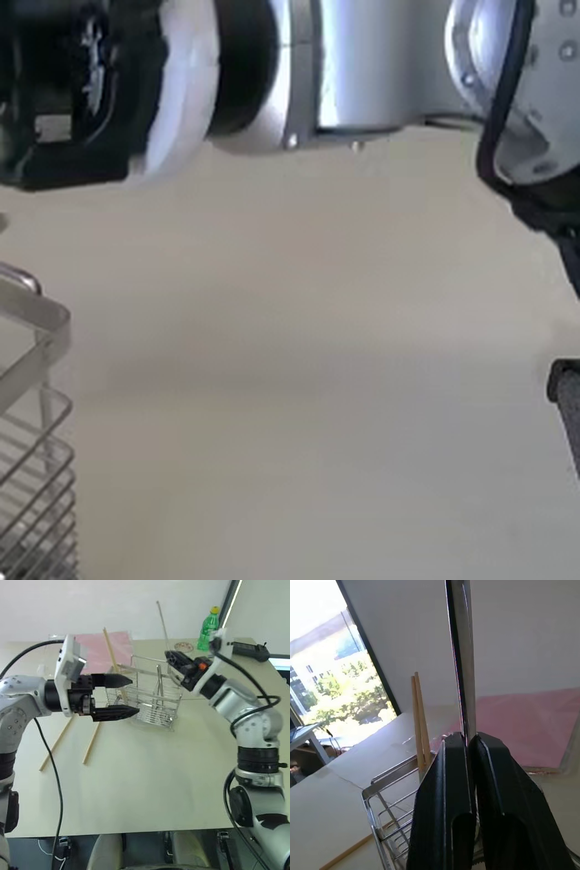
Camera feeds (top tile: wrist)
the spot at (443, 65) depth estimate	25.1 cm
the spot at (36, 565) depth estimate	30.3 cm
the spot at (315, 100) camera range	23.6 cm
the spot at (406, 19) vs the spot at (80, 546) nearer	the spot at (406, 19)
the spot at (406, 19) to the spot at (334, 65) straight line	2.3 cm
